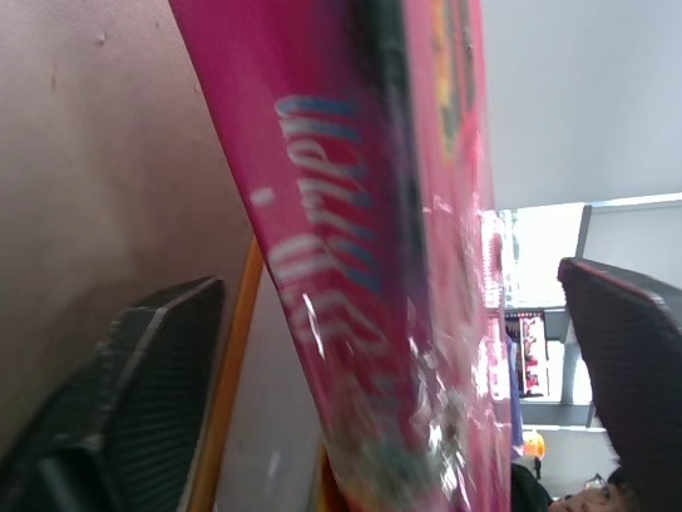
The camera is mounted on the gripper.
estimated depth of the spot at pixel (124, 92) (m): 0.102
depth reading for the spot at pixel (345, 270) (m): 0.065
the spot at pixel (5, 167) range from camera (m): 0.077
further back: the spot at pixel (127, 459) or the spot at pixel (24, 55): spot at pixel (24, 55)
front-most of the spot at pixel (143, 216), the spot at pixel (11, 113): spot at pixel (11, 113)
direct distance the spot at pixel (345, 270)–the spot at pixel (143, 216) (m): 0.055
